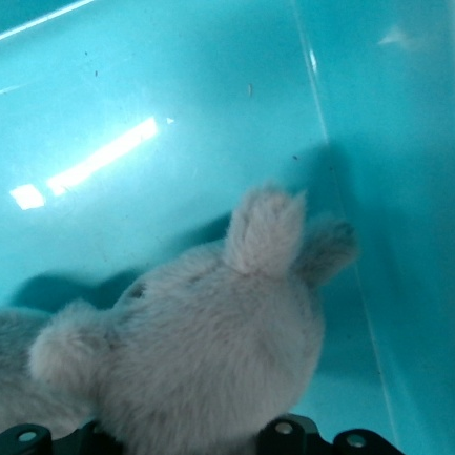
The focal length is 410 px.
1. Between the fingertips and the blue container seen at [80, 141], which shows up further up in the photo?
In the photo, the blue container seen at [80, 141] appears further up.
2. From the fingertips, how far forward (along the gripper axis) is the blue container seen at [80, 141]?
It's 0.8 centimetres.
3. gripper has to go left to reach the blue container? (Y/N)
Y
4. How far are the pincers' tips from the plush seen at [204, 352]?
Distance is 6.5 centimetres.
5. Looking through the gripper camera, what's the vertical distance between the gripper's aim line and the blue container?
Approximately 10.8 centimetres up.
